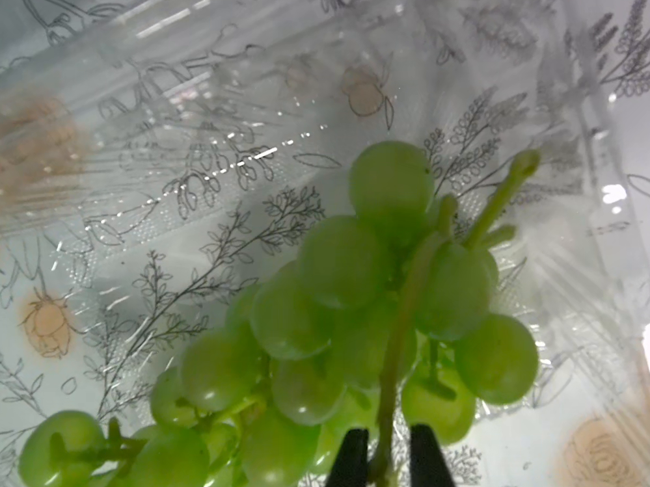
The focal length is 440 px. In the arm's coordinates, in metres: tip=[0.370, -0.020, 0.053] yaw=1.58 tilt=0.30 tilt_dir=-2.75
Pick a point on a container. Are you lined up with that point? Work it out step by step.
Container: pixel (23, 250)
Where the gripper would land: (385, 452)
Offset right in the image ≈ -0.123 m
Offset up in the image ≈ 0.026 m
Image right, in the arm's axes = (cos(yaw), sin(yaw)) = (cos(1.58), sin(1.58)) = (-0.009, 1.000)
Image up, in the arm's axes = (-sin(yaw), cos(yaw)) = (-1.000, -0.009)
Move = offset right × image right + offset up × image up = -0.123 × (-0.009, 1.000) + 0.026 × (-1.000, -0.009) = (-0.025, -0.123) m
Goal = tip + move = (0.370, -0.020) + (-0.025, -0.123) = (0.345, -0.143) m
Length of the move = √((-0.025)² + (-0.123)²) = 0.126 m
Lined up (within 0.02 m)? 0.126 ≥ 0.02, so no
